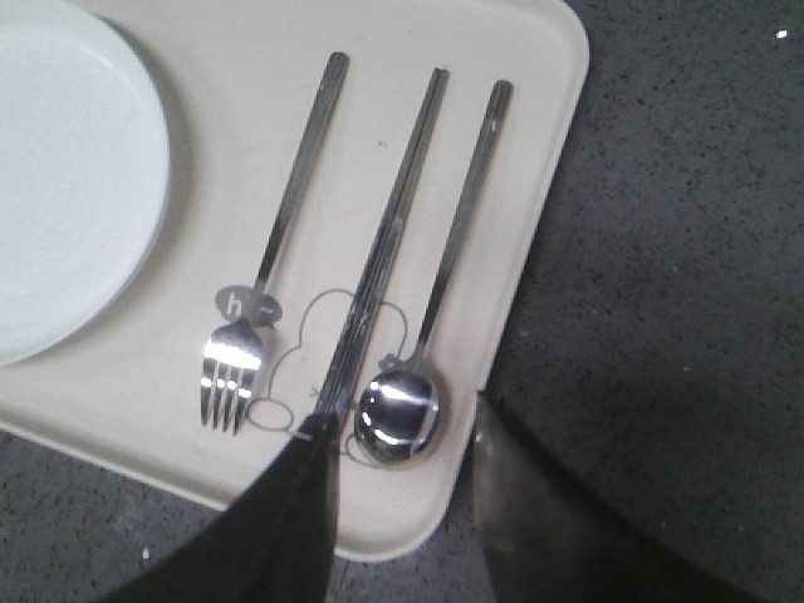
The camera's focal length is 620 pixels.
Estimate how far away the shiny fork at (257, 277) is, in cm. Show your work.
Real size ~ 18.0 cm
Opposite edges: (211, 420), (330, 55)
Size in pixels = sqrt((330 - 211)**2 + (420 - 55)**2) = 384 px
Distance from the camera = focal length * real size / size in pixels = 620 * 18.0 / 384 = 29.1 cm
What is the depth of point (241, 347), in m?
0.280
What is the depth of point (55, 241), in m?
0.293
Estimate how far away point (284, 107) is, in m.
0.298
